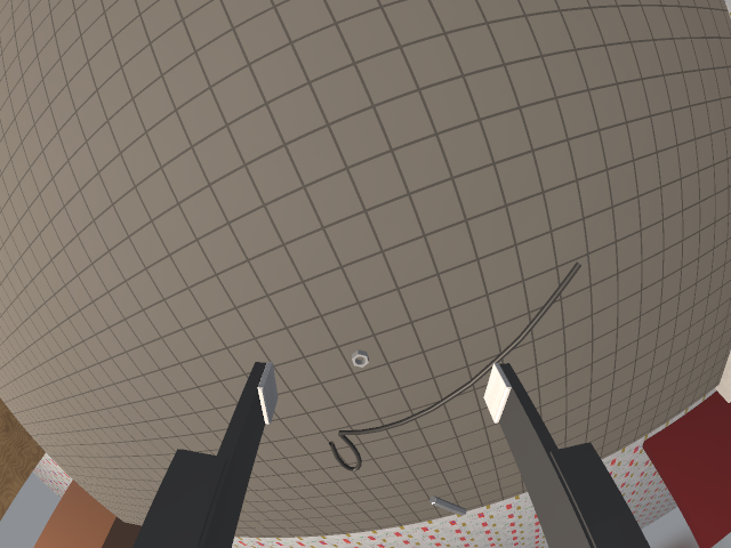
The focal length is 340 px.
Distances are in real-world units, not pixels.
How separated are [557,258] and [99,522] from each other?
1.31m

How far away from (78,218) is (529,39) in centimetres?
30.4

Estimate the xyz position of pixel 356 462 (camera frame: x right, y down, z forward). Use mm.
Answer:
(-7, 163, 259)

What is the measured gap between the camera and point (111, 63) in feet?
0.44

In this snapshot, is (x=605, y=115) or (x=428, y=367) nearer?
(x=605, y=115)

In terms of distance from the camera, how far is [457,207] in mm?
171

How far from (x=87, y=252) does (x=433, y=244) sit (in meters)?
0.24

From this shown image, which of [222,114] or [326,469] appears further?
[326,469]

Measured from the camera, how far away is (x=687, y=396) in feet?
0.80

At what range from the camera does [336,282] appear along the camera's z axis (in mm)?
190

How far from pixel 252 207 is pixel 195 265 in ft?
0.18

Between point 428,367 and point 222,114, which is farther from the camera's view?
point 428,367

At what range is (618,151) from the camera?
0.15 meters

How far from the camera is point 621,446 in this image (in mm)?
268

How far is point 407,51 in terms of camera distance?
0.14 metres

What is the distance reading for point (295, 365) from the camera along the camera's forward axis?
8.46 inches

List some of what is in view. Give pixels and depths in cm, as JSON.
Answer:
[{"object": "nut", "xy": [360, 362], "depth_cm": 20.9}]

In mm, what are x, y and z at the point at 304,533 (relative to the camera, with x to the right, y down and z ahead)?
(-78, 330, 332)
